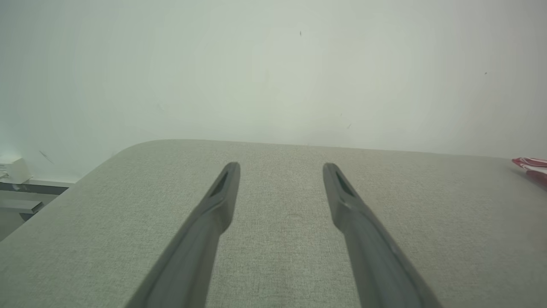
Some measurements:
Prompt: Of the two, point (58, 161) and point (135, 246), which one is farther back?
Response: point (58, 161)

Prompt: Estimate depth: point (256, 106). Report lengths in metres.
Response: 0.629 m

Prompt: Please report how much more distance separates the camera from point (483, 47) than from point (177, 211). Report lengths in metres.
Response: 0.278 m

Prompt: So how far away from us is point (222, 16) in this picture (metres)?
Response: 0.524 m

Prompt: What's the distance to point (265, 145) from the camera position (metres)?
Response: 0.472 m

